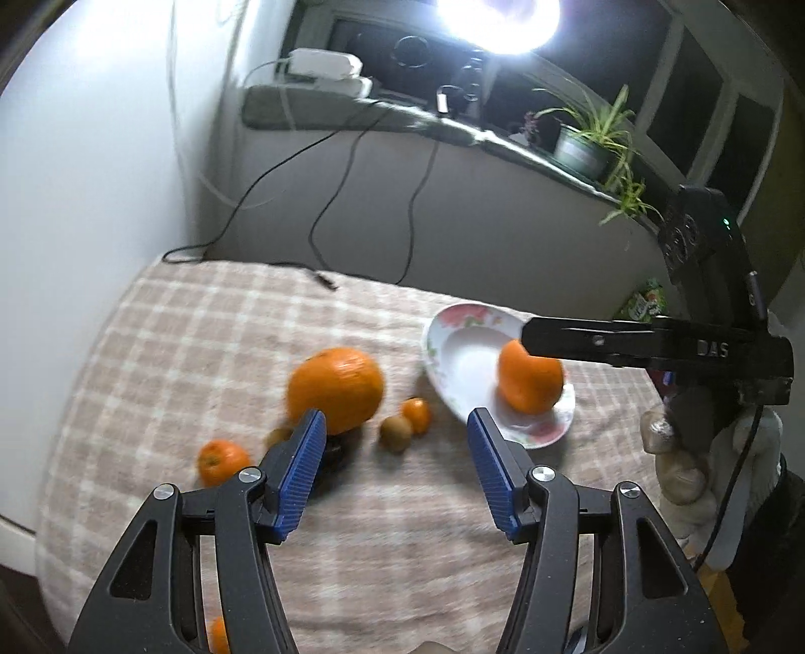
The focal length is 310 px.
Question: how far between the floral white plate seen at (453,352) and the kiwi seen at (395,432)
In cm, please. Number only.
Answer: 12.0

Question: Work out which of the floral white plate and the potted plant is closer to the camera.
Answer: floral white plate

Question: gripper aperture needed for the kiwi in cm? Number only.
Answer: 2.6

